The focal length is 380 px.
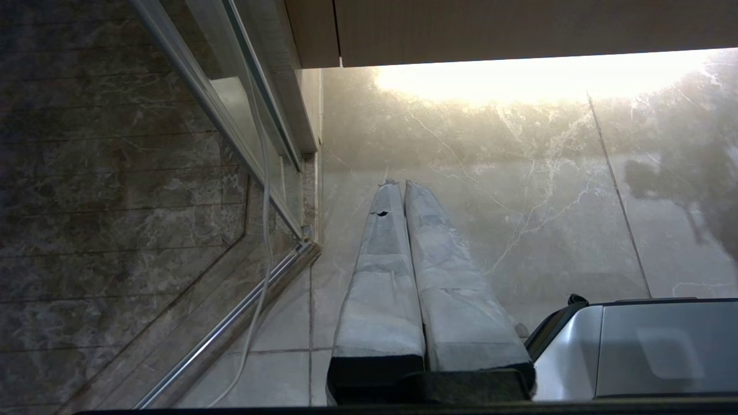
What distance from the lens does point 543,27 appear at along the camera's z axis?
0.513 m

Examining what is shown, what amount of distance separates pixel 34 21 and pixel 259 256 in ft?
2.700

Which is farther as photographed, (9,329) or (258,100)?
(9,329)

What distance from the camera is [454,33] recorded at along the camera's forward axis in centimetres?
51.5

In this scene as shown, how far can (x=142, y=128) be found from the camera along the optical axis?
2.478ft

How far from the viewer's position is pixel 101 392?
0.579 metres

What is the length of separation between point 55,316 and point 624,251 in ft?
3.297

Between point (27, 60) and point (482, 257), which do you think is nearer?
point (482, 257)

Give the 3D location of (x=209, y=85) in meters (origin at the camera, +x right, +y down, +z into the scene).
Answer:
(-0.123, -0.099, 0.281)

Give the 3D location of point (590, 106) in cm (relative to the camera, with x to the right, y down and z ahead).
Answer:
(46.9, -23.0, 78.3)

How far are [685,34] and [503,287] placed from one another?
0.469 m

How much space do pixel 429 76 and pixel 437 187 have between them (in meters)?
0.268

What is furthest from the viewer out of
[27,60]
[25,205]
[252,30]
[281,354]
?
[27,60]

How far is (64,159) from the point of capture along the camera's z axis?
0.733 m

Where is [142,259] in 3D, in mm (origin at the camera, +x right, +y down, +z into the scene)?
(-404, 78, 651)

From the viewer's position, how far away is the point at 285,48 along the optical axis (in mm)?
460

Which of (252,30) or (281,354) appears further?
(281,354)

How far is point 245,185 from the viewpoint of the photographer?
28.02 inches

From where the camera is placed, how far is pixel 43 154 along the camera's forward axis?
2.425 ft

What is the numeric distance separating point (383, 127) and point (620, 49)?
421 millimetres

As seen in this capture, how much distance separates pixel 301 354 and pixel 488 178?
476mm

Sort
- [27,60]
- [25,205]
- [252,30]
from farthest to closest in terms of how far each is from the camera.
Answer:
[27,60] → [25,205] → [252,30]

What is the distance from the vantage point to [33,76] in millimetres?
810
